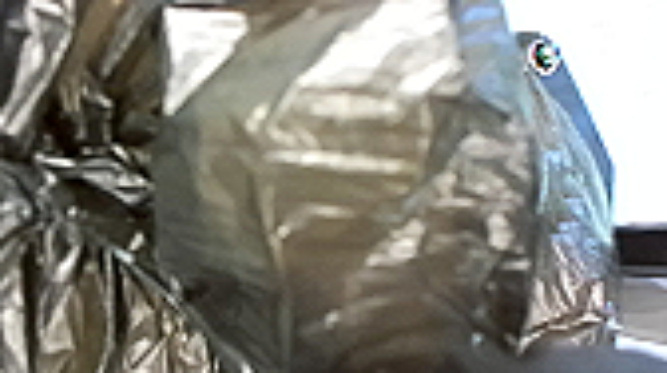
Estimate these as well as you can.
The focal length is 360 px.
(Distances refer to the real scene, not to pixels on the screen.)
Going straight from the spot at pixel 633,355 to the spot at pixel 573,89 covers 61.9 cm.
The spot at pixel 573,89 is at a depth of 58.3 cm.
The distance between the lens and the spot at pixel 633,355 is 8.9 cm.
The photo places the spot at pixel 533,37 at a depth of 56.6 cm.
